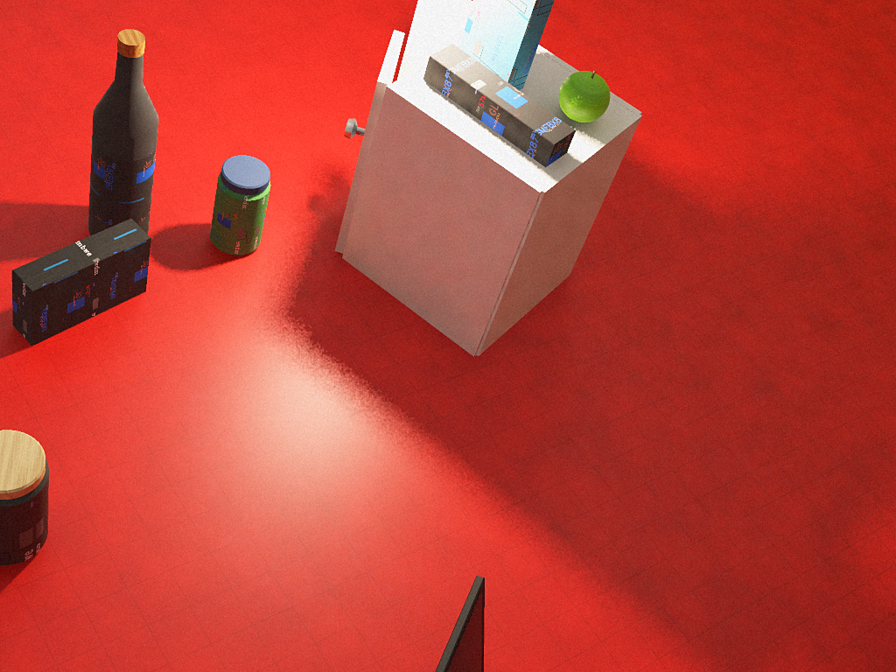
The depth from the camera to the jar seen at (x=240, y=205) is 156 centimetres.
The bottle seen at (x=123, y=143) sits 147 centimetres from the camera.
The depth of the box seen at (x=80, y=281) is 144 centimetres.
